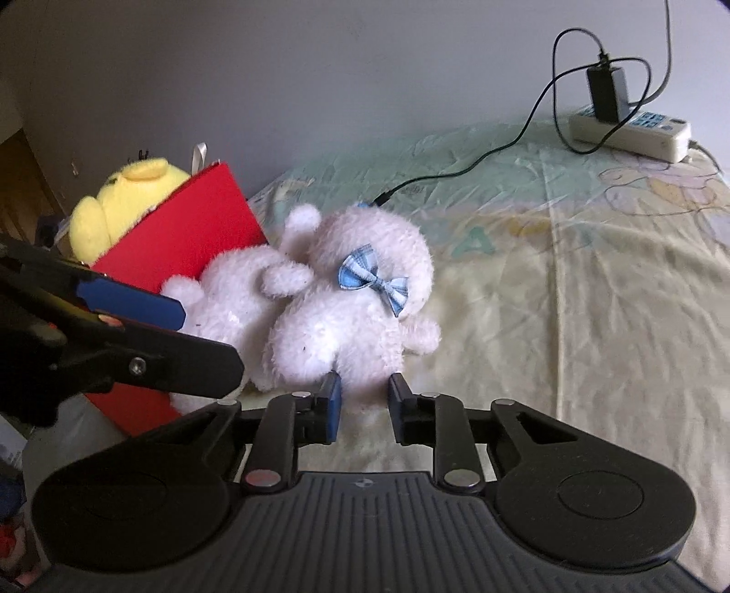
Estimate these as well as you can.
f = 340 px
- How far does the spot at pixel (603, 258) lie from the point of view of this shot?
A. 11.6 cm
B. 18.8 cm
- B. 18.8 cm
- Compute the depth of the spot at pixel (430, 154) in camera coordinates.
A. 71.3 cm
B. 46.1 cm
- B. 46.1 cm
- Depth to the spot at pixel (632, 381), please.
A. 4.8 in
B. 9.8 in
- A. 4.8 in
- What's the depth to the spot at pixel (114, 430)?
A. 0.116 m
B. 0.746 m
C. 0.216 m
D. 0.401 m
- C. 0.216 m
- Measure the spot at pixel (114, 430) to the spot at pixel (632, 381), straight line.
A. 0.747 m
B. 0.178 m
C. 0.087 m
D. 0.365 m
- D. 0.365 m
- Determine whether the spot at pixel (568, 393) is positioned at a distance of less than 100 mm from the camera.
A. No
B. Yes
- A. No
